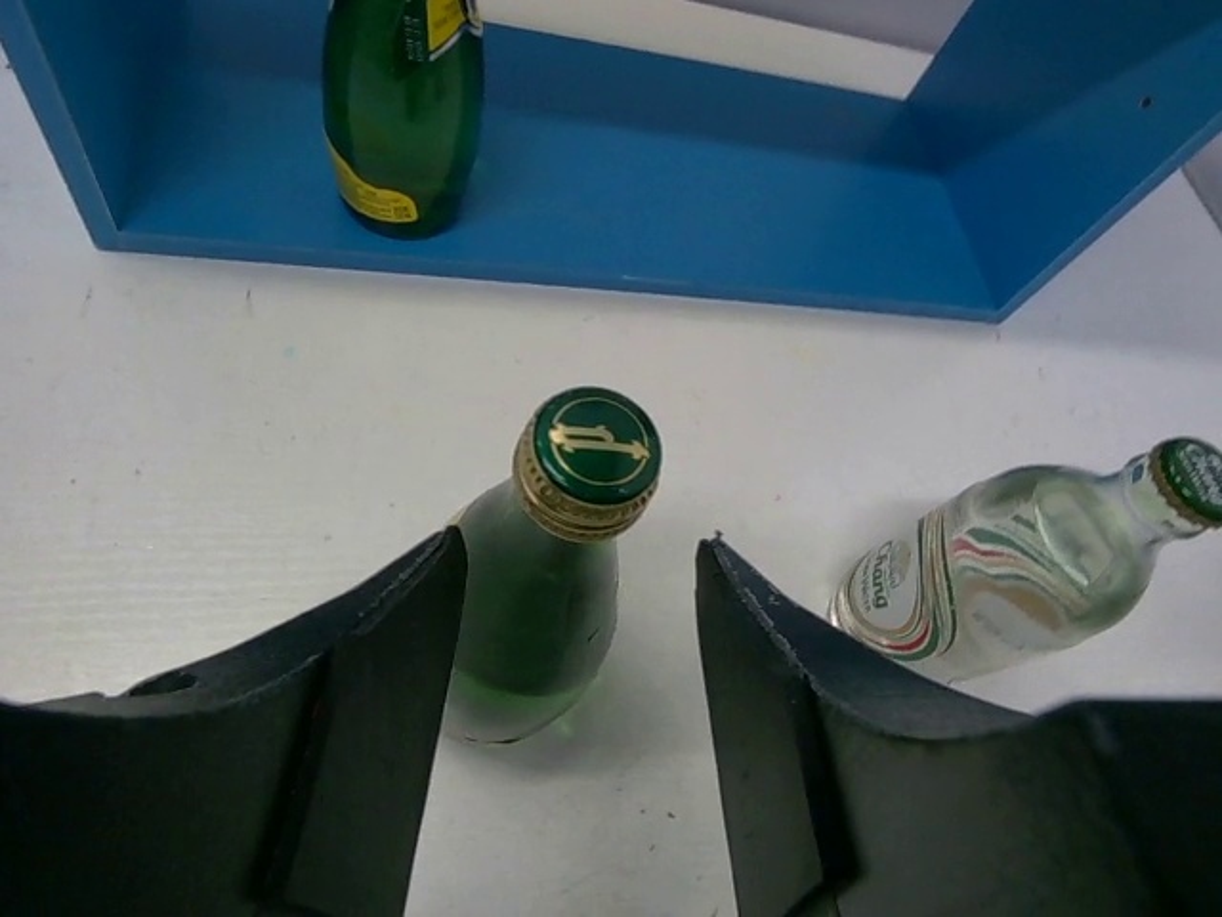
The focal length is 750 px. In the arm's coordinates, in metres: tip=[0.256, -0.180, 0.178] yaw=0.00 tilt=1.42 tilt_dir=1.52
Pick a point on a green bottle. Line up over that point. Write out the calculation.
Green bottle: at (401, 58)
Going straight down, the gripper lands at: (578, 552)
Error right in the image ≈ -0.064 m
Error up in the image ≈ 0.217 m
Image right, in the arm's axes = (cos(yaw), sin(yaw)) = (cos(0.00), sin(0.00)) = (1.000, 0.000)
Image up, in the arm's axes = (-sin(yaw), cos(yaw)) = (0.000, 1.000)
Move = error right × image right + error up × image up = -0.064 × (1.000, 0.000) + 0.217 × (0.000, 1.000) = (-0.064, 0.217) m
Target = tip + move = (0.256, -0.180) + (-0.064, 0.217) = (0.192, 0.037) m
Distance to move = √((-0.064)² + 0.217²) = 0.226 m
Lined up already (within 0.02 m)? 0.226 ≥ 0.02, so no
